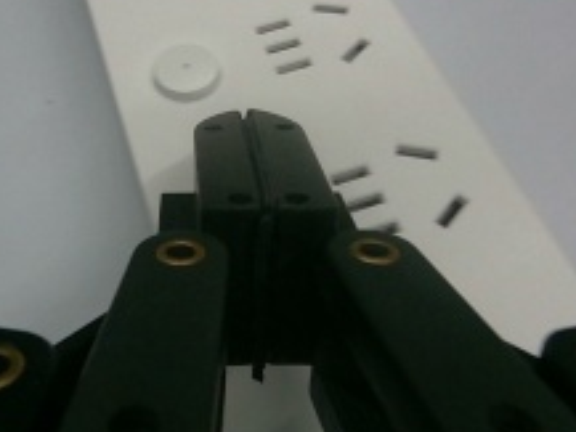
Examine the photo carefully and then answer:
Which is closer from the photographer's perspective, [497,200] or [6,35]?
[497,200]

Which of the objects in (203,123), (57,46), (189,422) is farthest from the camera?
(57,46)

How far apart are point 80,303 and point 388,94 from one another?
84mm

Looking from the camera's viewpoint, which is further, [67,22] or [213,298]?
[67,22]

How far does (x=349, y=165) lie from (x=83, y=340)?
0.064m

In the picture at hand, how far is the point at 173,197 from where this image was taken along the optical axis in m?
0.091

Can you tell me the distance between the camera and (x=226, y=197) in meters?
0.083

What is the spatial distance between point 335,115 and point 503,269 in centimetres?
4.3

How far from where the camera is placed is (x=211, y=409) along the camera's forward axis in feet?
0.174

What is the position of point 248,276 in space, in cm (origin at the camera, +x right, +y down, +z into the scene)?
(-0.6, 0.9, 8.3)

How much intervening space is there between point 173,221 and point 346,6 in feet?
0.247

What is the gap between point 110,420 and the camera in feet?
0.165

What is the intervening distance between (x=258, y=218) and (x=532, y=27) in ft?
0.451

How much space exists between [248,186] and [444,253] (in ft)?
0.137

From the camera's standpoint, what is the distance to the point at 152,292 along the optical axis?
0.218 feet

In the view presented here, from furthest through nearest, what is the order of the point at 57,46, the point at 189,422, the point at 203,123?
the point at 57,46
the point at 203,123
the point at 189,422

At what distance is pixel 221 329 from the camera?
2.46 inches

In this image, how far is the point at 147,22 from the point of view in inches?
5.15

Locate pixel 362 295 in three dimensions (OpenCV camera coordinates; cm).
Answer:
(0.8, 0.9, 7.1)

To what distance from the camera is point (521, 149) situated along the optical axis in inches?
6.34

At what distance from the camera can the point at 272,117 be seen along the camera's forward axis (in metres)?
0.109

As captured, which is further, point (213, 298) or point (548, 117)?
point (548, 117)

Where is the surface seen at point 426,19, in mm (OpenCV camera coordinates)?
(41, -60, 181)
